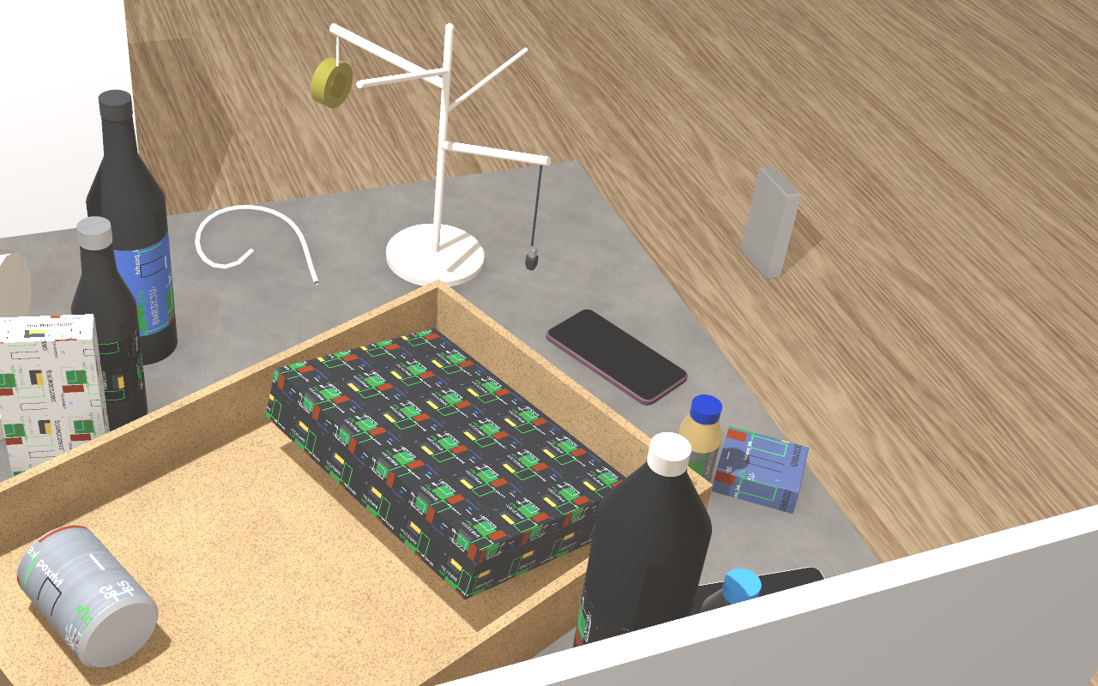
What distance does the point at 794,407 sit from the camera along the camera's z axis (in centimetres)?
280.8

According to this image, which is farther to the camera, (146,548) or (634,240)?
(634,240)

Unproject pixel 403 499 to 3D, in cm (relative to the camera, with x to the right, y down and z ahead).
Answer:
(-13.0, 13.9, 123.5)

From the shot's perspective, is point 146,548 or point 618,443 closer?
point 146,548

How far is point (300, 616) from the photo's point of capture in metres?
1.233

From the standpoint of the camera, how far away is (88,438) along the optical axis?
131.2 centimetres

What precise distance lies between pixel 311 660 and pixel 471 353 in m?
0.425

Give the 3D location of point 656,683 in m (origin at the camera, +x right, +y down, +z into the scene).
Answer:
(0.067, 0.213, 0.864)

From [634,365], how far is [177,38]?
258.5 cm

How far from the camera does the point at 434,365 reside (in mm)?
1413

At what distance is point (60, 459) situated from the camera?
1251 mm

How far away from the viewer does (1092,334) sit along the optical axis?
3.108 m

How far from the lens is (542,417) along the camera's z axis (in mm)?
1385

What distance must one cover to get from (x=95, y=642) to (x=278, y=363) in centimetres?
35.2

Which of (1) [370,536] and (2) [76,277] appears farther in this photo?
(2) [76,277]

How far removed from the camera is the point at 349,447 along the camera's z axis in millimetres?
1274

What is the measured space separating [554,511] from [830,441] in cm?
158.7
